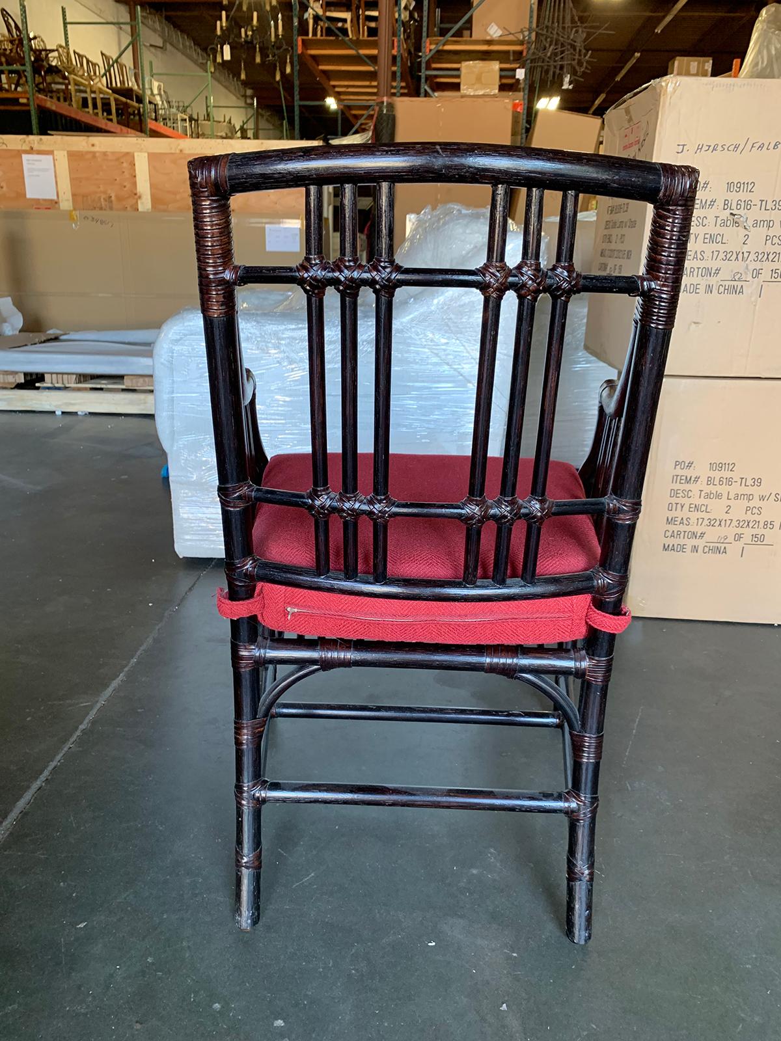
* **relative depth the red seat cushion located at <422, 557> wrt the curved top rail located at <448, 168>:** 0.7 ft.
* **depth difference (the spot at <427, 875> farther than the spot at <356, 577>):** 1.0 ft.
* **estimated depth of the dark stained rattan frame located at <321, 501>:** 3.9 ft.
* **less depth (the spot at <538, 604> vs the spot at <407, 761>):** The spot at <538, 604>.
